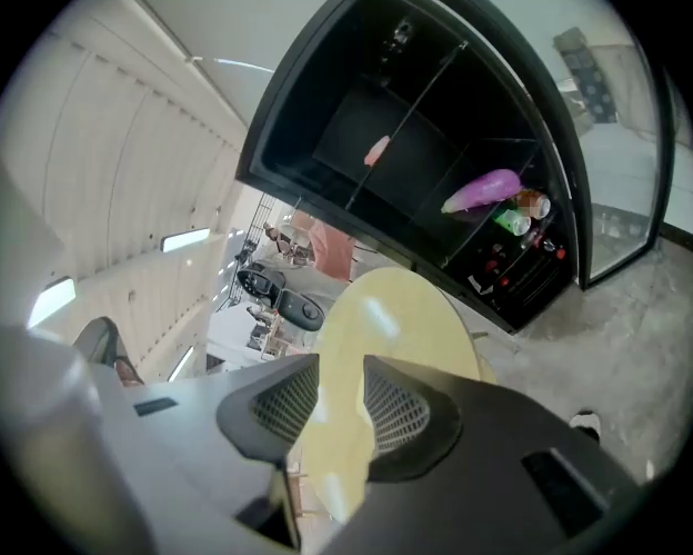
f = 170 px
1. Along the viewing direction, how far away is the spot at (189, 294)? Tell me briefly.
The camera is 9.6 feet from the spot at (189, 294).
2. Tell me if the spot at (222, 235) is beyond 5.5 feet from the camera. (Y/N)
Y
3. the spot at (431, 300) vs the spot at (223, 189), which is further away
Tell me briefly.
My answer is the spot at (223, 189).
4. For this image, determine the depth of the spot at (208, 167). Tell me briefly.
6.4 feet, roughly.
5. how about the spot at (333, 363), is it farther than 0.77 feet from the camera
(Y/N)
Y
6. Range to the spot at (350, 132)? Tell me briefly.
1.2 feet or so.
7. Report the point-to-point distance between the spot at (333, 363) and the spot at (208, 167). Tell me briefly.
Just about 11.1 feet.
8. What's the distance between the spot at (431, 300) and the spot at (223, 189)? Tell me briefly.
About 13.6 feet.
